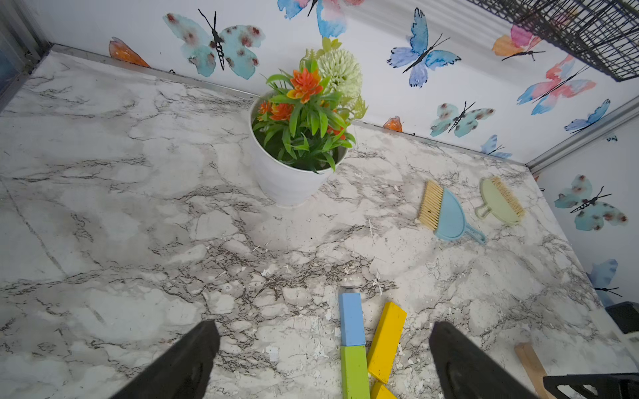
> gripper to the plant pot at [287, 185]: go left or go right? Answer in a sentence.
In the photo, the plant pot is found to the left of the gripper.
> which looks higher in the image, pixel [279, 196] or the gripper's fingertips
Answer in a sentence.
Pixel [279, 196] is higher in the image.
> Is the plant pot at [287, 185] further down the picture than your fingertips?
No.
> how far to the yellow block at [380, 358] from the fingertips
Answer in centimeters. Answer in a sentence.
The separation between the fingertips and the yellow block at [380, 358] measures 24.9 cm.
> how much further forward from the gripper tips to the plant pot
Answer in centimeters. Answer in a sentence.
Along where the gripper points, the separation between its tips and the plant pot is 19.9 cm.
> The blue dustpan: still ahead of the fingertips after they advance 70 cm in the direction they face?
no
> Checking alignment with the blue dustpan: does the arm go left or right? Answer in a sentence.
The lateral correction needed for the blue dustpan is to the right.
